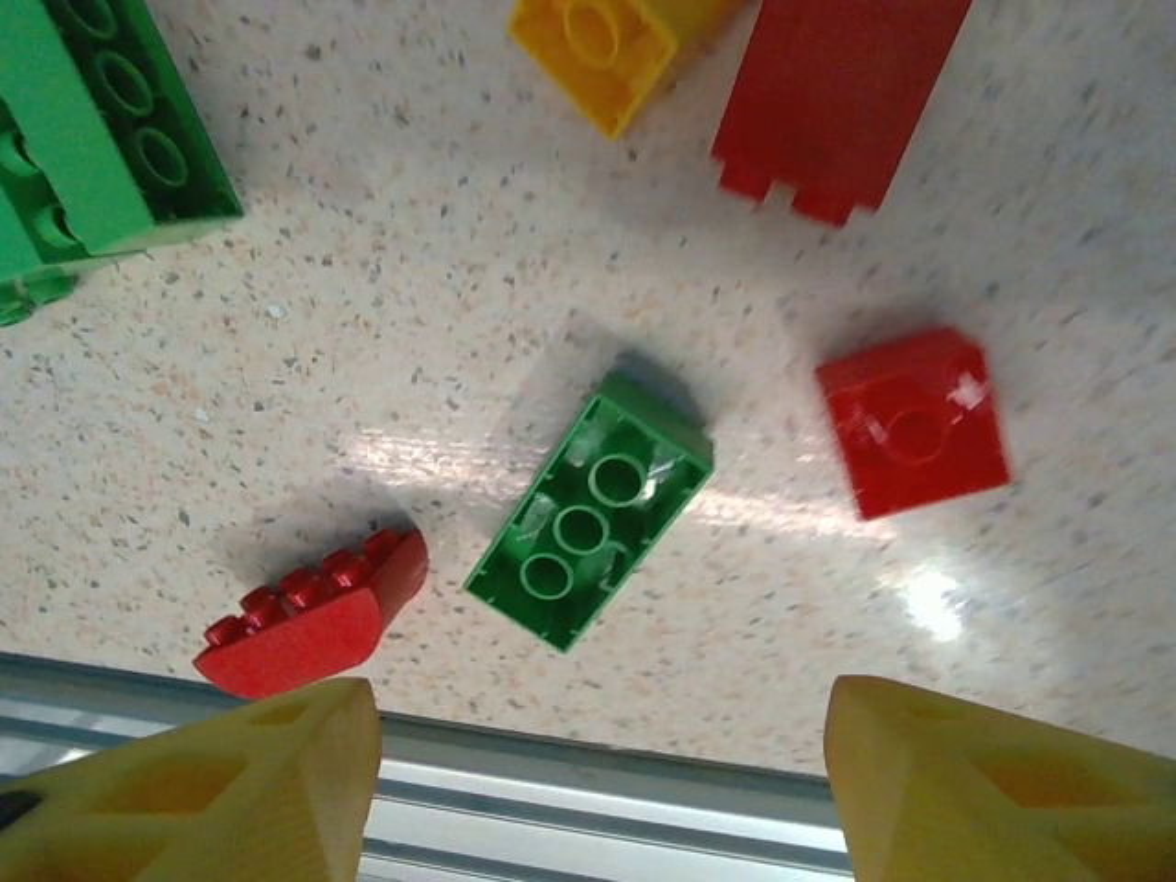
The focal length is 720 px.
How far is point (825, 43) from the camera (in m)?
0.118
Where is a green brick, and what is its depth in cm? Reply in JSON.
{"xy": [631, 463], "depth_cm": 17.1}
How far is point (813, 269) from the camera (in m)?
0.161
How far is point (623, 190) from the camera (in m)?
0.162
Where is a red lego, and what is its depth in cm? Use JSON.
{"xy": [912, 408], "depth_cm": 14.6}
